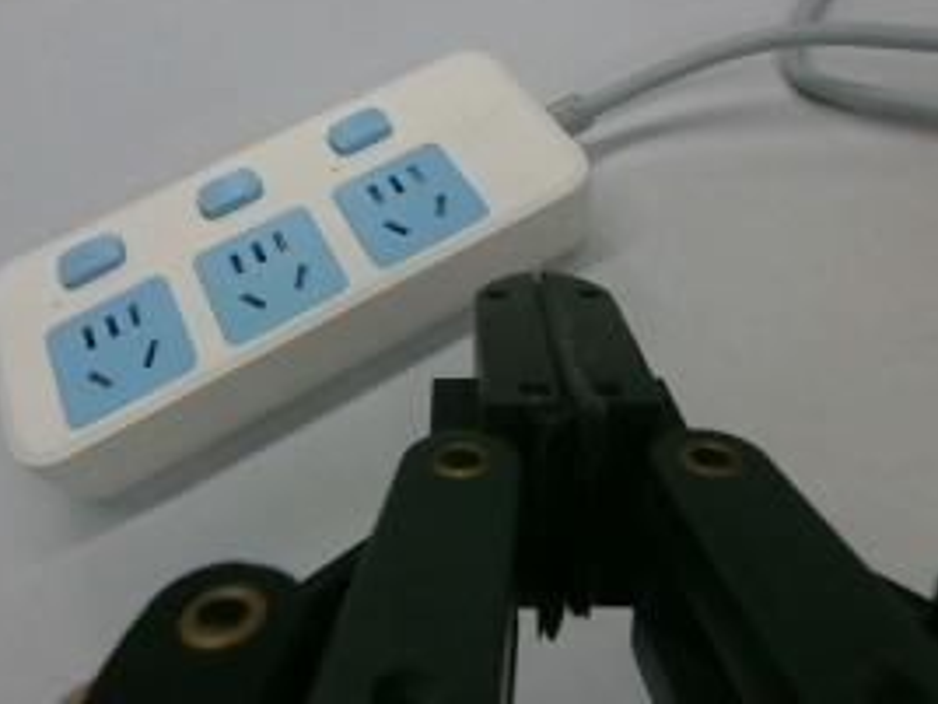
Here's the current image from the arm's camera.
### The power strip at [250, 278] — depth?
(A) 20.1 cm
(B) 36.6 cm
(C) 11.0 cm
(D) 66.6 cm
(A)

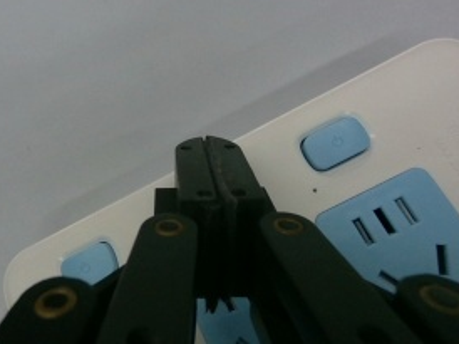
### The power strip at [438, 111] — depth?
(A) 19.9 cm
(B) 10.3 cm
(B)

